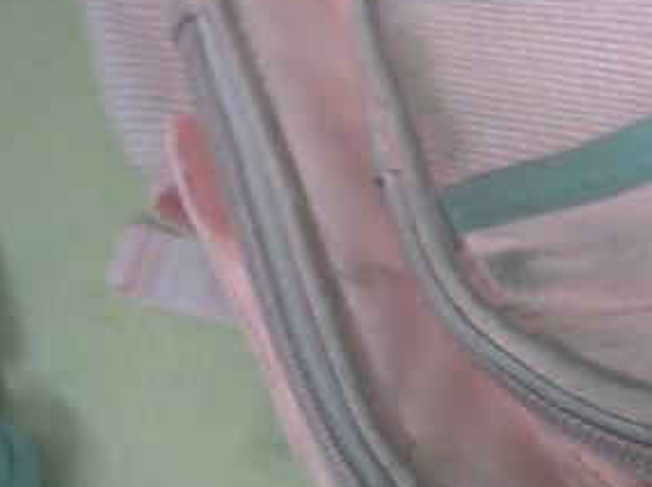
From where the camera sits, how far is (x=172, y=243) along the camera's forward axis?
309 millimetres

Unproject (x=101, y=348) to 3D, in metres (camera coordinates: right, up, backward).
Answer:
(-0.072, -0.035, -0.305)

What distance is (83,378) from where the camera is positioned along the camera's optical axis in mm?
304

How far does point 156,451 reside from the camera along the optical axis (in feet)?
0.92

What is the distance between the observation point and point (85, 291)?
318 millimetres

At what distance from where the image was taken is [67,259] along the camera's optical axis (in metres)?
0.33

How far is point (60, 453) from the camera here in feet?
0.97

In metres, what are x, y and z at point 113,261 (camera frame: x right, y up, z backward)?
(-0.071, -0.007, -0.319)

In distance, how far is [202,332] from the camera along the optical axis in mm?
290

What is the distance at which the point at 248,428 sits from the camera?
0.880 ft

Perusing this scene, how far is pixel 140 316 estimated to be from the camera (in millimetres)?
303
